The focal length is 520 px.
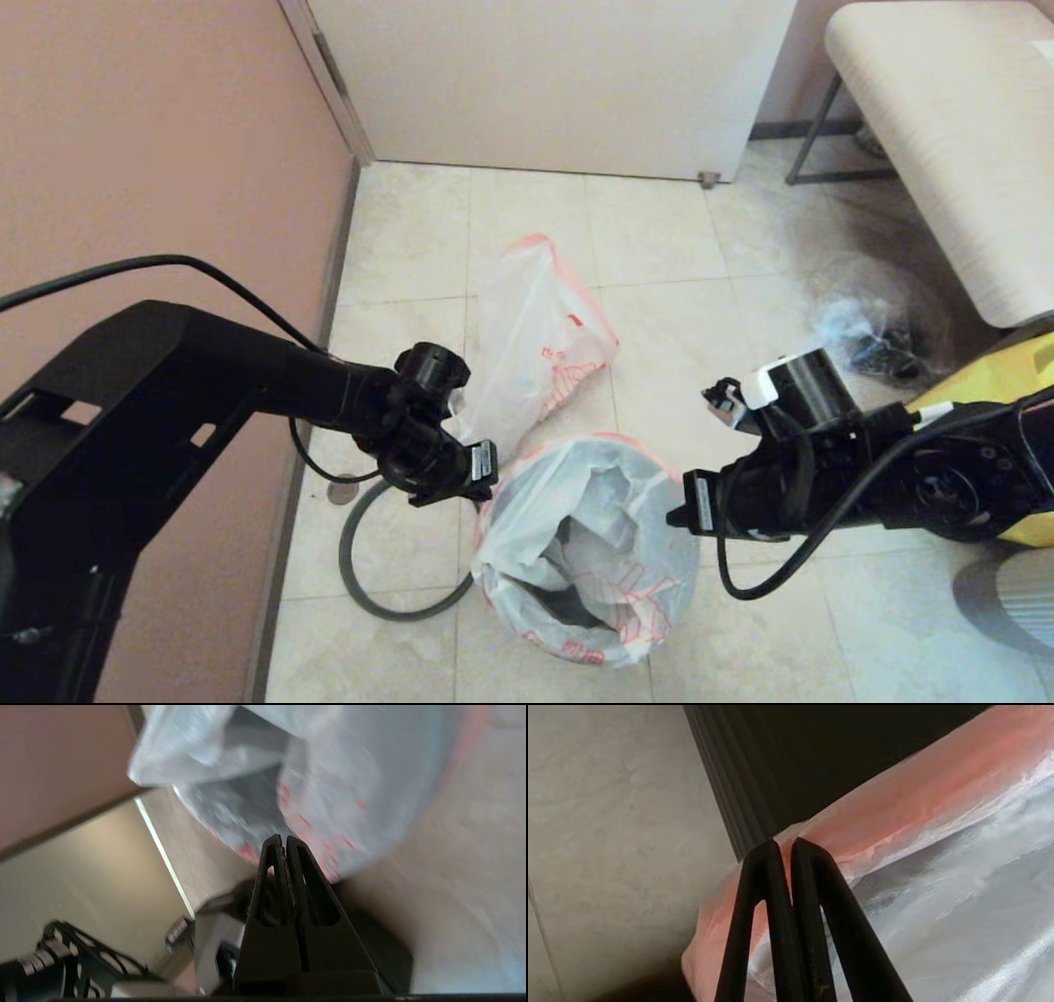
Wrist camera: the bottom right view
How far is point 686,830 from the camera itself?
1.547ft

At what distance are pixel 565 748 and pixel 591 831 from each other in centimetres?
8.4

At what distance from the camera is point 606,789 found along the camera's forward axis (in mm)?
403

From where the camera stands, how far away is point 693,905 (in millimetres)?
548

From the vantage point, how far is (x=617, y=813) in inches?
16.66

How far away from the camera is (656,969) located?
0.597m

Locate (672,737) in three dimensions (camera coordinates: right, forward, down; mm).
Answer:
(-91, 395, -89)

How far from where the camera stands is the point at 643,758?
39.8cm

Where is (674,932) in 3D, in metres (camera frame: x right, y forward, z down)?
(-0.131, 0.564, 0.088)

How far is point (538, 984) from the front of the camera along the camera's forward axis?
1.749 ft

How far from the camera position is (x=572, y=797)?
0.395 m

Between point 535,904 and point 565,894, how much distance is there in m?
0.031

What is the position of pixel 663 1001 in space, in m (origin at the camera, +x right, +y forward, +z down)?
(-0.148, 0.580, 0.171)

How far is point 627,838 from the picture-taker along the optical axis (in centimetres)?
44.7
